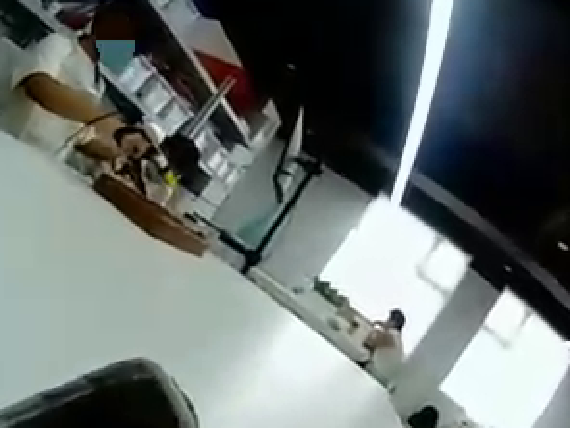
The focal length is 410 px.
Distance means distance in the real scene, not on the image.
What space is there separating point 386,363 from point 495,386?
2.323m

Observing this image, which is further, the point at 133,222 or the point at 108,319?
the point at 133,222

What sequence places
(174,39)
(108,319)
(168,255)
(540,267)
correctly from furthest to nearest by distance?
(540,267)
(174,39)
(168,255)
(108,319)

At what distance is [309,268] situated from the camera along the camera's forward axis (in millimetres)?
5246

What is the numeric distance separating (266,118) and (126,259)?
4.536 meters

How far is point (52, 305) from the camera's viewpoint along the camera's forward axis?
25.9 cm

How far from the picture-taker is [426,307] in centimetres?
522.6

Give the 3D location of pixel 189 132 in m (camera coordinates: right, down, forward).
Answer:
(-0.794, -0.714, 3.391)

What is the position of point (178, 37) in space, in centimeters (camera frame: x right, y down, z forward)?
(-72.0, -132.3, 274.8)

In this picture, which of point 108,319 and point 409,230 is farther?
point 409,230

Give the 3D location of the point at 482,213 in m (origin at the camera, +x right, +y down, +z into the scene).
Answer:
(2.516, -0.085, 4.734)

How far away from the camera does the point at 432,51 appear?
2.312 meters

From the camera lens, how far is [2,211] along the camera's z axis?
14.08 inches

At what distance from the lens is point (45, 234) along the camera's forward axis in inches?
15.48

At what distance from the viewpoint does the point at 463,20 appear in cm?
238.5

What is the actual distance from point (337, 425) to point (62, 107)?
1.059m

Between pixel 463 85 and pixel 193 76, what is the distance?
2.273 meters

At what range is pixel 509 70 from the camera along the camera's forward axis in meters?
2.522

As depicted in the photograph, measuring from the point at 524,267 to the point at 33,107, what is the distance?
5439 mm

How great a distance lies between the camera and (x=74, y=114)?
1043 millimetres

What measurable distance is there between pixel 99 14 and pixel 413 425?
5.565 m

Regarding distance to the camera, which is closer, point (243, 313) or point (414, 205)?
point (243, 313)

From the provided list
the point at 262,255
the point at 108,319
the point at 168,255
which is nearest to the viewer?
the point at 108,319
